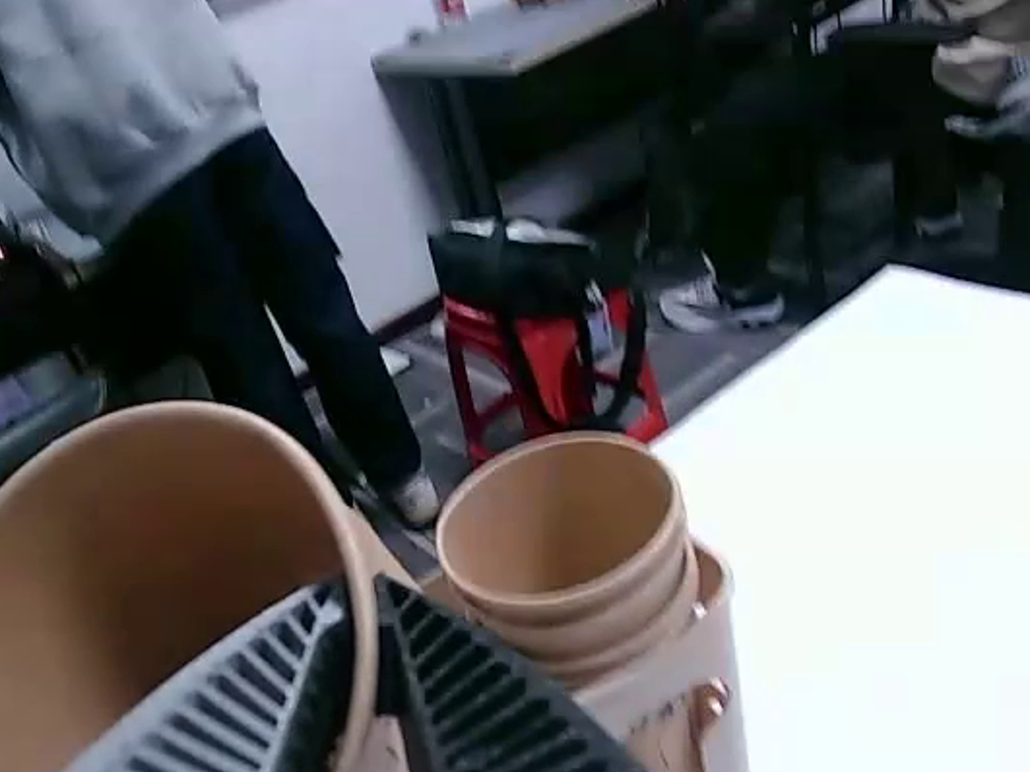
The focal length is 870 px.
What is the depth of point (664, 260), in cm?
248.4
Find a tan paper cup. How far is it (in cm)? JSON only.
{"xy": [173, 516], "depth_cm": 17.1}
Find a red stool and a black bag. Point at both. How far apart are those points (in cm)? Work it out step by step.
Red stool: at (549, 340), depth ≈ 156.2 cm
Black bag: at (515, 274), depth ≈ 148.1 cm
Gap in the image plane ≈ 12.6 cm
Depth gap = 156.2 − 148.1 = 8.1 cm
Straight-line distance = √(gap in the image plane² + depth gap²) = √(12.6² + 8.1²) = 15.0 cm
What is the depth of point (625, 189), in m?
2.672
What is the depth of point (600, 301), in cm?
155.2
